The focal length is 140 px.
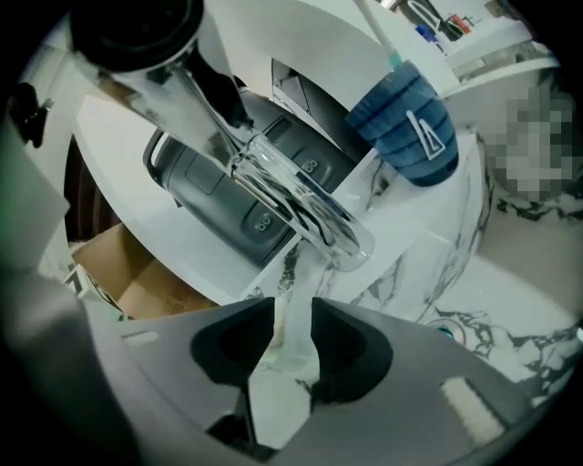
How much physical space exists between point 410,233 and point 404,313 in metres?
0.09

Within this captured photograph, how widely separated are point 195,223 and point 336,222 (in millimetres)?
773

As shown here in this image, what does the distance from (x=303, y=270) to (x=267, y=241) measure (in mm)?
270

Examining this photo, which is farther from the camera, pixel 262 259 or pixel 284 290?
pixel 262 259

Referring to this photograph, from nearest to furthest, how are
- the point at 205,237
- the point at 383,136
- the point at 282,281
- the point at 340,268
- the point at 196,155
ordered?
1. the point at 383,136
2. the point at 340,268
3. the point at 282,281
4. the point at 196,155
5. the point at 205,237

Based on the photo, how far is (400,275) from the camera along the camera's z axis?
87 mm

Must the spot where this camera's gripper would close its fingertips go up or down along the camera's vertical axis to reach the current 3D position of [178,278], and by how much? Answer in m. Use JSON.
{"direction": "down", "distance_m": 0.184}

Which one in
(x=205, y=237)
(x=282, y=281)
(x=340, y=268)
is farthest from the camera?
(x=205, y=237)

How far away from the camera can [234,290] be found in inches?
20.24

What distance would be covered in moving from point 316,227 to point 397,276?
2.93 inches

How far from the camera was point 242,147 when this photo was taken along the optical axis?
81mm

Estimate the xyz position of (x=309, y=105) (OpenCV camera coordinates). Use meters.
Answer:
(0.077, -0.626, 0.539)

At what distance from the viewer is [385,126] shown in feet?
0.23

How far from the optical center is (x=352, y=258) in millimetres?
112

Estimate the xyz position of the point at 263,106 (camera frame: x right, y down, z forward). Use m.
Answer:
(-0.100, -0.417, 0.358)

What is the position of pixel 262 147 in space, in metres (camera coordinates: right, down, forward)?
(-0.021, -0.058, 0.086)

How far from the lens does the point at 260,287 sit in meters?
0.18

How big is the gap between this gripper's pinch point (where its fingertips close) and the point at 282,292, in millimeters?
85

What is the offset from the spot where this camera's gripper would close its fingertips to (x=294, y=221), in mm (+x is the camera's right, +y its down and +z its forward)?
(8, -61, 3)

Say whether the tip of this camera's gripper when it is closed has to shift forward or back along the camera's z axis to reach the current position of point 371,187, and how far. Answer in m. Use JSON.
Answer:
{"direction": "forward", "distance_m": 0.036}

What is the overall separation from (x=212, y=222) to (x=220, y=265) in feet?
0.80

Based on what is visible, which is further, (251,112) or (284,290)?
(251,112)

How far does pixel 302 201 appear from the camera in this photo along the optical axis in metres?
0.10

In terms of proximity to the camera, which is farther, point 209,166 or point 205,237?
point 205,237

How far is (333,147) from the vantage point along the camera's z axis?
42.3 cm

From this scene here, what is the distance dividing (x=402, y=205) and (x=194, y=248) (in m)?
0.68

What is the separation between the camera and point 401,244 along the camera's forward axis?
0.09 meters
